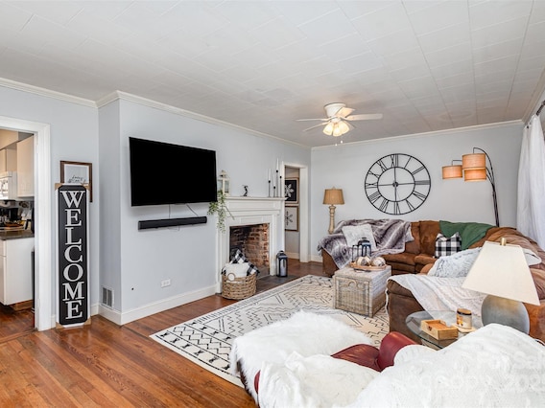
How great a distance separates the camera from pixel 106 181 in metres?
3.47

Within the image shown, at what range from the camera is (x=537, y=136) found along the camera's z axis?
3.12 m

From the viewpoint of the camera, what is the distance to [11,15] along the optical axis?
75.8 inches

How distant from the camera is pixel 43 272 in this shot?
3181 millimetres

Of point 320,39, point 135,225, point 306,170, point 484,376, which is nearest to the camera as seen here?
point 484,376

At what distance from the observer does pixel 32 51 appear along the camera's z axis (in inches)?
93.0

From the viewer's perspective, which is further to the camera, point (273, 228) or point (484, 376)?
point (273, 228)

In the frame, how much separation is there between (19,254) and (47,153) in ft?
4.70

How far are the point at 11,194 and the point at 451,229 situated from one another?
6443 millimetres

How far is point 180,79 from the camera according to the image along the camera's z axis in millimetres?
2925

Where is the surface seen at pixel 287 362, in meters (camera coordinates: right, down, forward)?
(0.08, 0.81, 1.59)

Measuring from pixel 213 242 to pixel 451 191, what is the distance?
3963mm

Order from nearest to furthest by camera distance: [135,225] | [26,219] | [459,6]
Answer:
[459,6], [135,225], [26,219]

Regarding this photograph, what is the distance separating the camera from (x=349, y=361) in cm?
170

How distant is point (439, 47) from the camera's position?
2.39 meters

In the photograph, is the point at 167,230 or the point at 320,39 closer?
the point at 320,39

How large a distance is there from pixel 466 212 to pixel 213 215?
4051mm

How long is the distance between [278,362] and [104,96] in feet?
10.5

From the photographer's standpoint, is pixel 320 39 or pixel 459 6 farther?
pixel 320 39

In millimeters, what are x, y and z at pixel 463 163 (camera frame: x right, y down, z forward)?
(2500, -533, 4087)

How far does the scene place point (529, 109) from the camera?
3956mm

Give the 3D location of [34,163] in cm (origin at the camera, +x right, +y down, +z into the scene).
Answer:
(-266, -45, 342)

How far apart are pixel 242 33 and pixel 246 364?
2.21 metres
